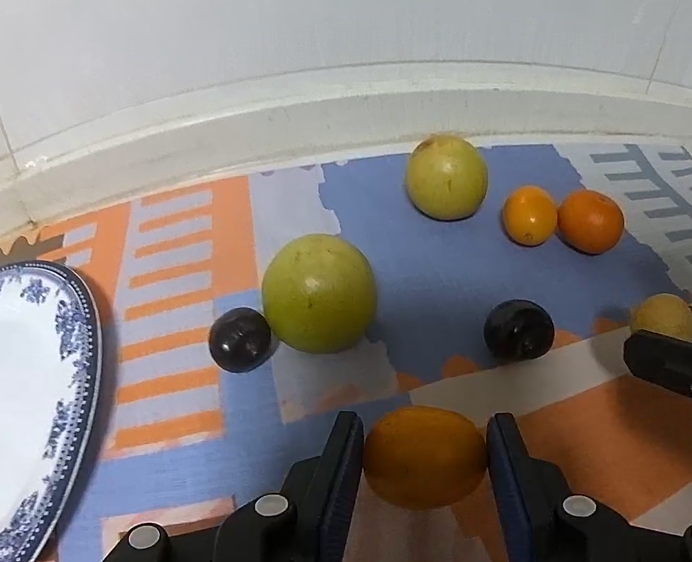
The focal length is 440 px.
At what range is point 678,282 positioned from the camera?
0.697 ft

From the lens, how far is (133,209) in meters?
0.276

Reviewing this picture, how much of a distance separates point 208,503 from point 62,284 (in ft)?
0.519

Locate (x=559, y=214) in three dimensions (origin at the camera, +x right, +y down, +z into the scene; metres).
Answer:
(0.121, -0.040, 0.228)

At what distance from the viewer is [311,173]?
29.2 cm

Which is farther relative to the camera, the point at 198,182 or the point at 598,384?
the point at 198,182

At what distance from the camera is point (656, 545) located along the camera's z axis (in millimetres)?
54

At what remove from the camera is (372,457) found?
111mm

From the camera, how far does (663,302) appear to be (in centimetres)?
13.8

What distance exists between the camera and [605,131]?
0.359 metres

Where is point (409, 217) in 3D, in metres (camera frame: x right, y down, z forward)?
(0.037, -0.038, 0.257)

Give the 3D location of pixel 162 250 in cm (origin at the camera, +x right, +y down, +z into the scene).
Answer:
(-11.2, -1.9, 24.9)

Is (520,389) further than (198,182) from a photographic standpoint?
No

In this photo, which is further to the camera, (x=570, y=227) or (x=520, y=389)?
(x=570, y=227)

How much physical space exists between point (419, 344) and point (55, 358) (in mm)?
186

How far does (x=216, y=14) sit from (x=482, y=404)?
0.933ft

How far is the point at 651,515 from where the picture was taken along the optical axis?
0.121 m

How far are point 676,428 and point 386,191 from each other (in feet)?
0.709

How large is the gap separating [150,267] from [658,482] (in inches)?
11.04

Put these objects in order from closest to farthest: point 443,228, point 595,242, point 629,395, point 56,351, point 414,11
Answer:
point 629,395 → point 56,351 → point 595,242 → point 443,228 → point 414,11

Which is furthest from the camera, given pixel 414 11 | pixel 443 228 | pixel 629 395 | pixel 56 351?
pixel 414 11

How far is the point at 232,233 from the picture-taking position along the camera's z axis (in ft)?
0.835

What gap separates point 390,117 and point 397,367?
0.209m
